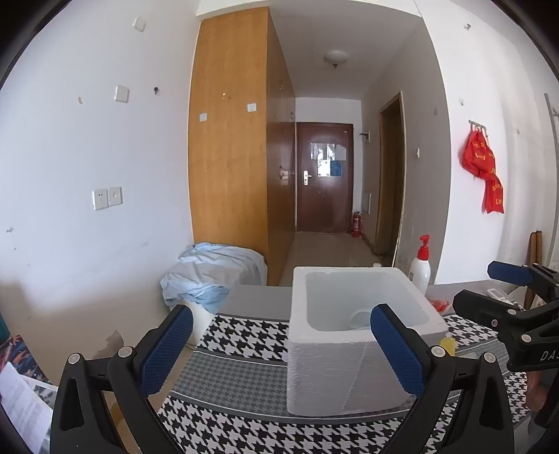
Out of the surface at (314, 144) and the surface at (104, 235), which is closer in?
The surface at (104, 235)
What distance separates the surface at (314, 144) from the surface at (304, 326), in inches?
148.5 in
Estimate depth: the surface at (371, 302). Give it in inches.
12.9 in
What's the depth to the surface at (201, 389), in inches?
10.4 in
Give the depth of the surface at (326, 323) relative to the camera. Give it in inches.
13.7 in
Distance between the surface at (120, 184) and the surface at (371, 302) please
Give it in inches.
43.0 in
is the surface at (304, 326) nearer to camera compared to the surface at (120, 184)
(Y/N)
Y
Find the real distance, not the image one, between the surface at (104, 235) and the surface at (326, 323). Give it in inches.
37.7 in
